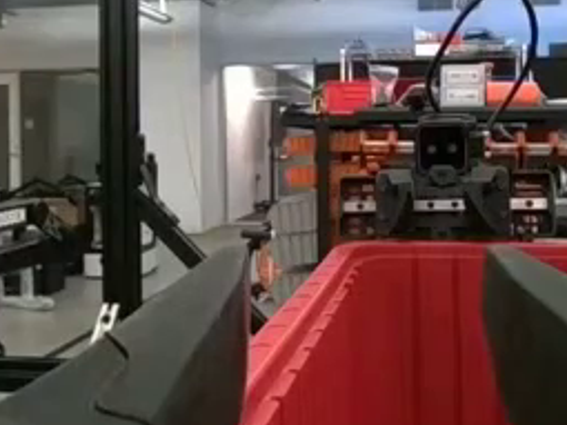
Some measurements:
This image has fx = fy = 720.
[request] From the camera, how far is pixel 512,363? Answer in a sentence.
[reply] In camera coordinates, pixel 512,363 has a depth of 96 mm.
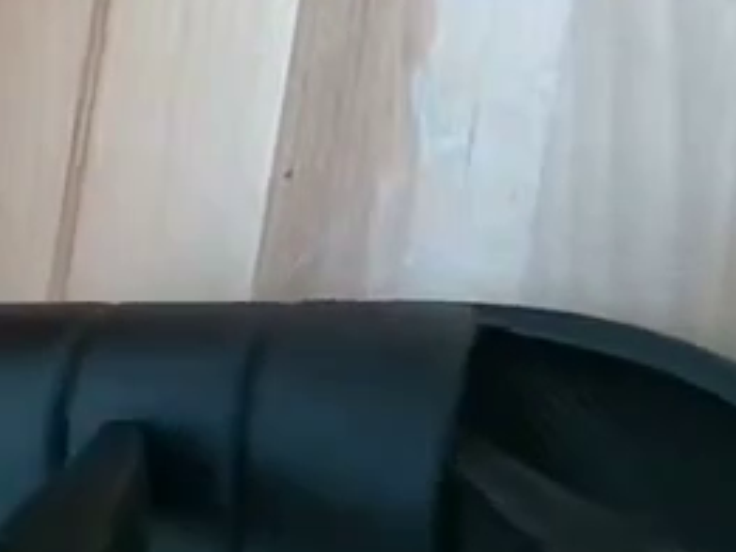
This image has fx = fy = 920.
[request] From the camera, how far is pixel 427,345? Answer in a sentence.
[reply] In camera coordinates, pixel 427,345 has a depth of 102 mm.
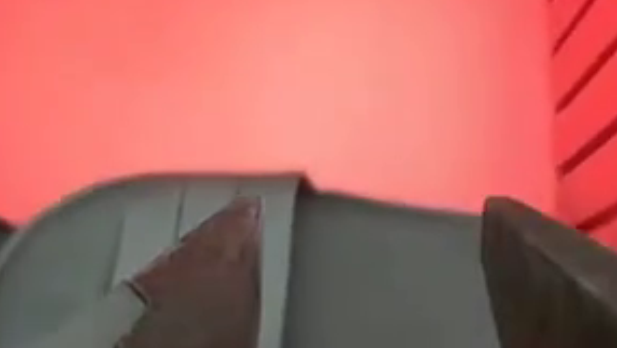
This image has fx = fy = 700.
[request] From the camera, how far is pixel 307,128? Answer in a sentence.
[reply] In camera coordinates, pixel 307,128 has a depth of 355 mm.
